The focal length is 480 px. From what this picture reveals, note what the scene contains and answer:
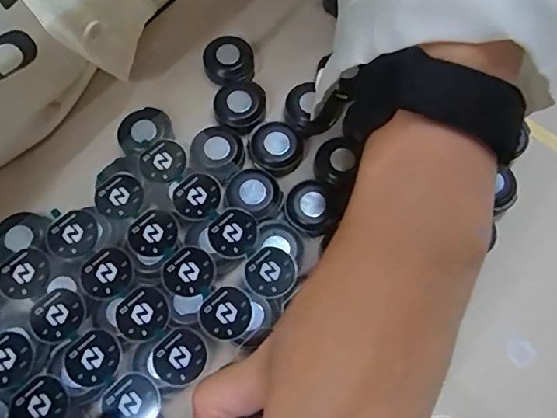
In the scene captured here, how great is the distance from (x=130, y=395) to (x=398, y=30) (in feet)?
0.625

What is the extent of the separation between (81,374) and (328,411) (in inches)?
5.05

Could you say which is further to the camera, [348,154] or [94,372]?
[348,154]

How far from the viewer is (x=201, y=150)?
258 mm

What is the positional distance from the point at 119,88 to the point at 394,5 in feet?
0.552

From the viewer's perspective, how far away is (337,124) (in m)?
0.277

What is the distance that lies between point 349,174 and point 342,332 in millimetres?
119

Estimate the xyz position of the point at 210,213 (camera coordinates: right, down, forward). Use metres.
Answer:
(-0.035, 0.002, 0.246)

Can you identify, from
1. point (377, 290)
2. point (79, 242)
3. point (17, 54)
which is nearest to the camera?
point (377, 290)

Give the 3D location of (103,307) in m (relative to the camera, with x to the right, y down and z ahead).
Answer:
(-0.084, 0.047, 0.229)

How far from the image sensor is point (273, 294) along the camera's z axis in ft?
0.768

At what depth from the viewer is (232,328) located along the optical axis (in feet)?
0.749

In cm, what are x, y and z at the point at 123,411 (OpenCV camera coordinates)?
(-6.9, 9.0, 21.4)

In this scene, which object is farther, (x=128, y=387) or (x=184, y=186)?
(x=184, y=186)

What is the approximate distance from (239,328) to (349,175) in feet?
0.321

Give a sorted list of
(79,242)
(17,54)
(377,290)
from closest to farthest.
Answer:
(377,290), (17,54), (79,242)

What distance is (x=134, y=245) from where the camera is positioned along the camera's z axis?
23.9 cm

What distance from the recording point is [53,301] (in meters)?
0.228

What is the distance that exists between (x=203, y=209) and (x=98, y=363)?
0.287 feet

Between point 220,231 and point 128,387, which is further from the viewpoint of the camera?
point 220,231

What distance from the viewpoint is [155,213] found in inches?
9.64

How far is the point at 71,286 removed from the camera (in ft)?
0.760

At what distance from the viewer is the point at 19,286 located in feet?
0.757
